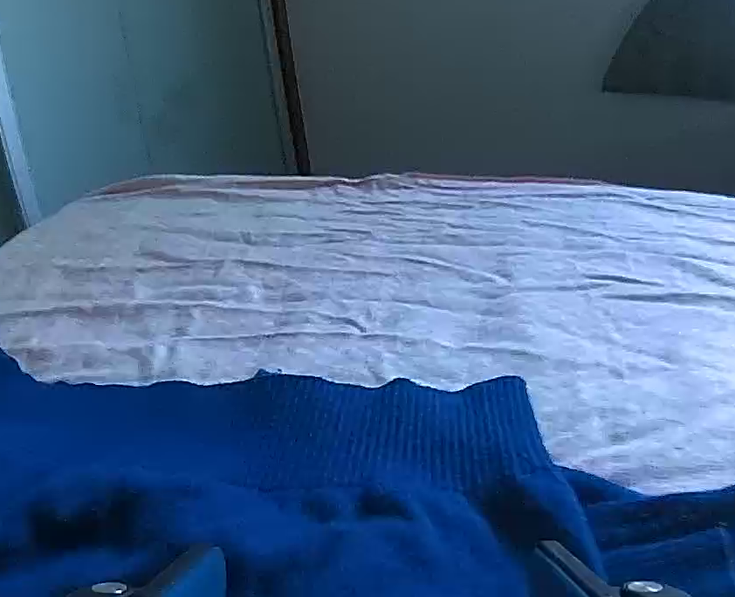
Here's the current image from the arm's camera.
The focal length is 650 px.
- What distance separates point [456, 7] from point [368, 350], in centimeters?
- 114.9 cm
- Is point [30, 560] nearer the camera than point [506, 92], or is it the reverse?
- Point [30, 560]
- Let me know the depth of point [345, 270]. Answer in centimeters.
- 41.5 cm
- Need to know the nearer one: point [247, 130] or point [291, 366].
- Point [291, 366]
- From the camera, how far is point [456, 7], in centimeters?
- 125.7 cm
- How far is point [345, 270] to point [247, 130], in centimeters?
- 109.9 cm
